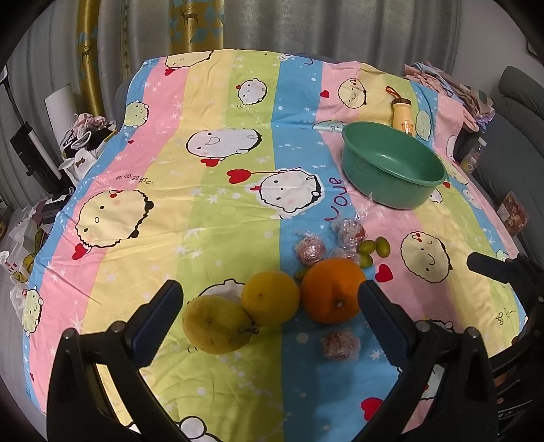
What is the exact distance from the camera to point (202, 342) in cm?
13.8

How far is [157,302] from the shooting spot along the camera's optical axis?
79 mm

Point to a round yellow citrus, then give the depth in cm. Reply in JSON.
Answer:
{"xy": [271, 298], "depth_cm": 16.2}

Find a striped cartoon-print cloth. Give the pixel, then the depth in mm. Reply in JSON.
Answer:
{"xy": [217, 217], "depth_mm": 277}

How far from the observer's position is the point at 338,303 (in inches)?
6.30

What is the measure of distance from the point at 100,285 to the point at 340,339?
281mm

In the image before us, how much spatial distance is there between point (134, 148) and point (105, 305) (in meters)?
0.379

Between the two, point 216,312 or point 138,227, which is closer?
point 216,312

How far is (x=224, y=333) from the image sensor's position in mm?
138

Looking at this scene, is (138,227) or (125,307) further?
(138,227)

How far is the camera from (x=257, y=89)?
461 mm

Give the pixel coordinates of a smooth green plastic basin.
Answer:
(390,169)

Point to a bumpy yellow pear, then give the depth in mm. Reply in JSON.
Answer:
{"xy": [215, 324], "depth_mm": 138}

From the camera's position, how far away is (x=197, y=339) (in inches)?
5.45

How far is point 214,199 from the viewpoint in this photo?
0.981ft

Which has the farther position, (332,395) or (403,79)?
(403,79)

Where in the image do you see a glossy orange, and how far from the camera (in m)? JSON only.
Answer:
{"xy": [331, 290], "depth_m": 0.162}

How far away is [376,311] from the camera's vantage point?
8.4cm

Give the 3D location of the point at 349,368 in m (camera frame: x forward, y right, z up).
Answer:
(0.151, 0.072, -0.138)

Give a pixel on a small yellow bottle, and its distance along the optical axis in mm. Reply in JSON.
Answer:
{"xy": [402, 117], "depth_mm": 449}

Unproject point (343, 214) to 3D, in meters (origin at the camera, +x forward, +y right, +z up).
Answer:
(0.293, 0.103, 0.012)

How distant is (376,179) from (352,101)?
13.40 inches

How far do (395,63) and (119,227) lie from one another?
134.9 centimetres
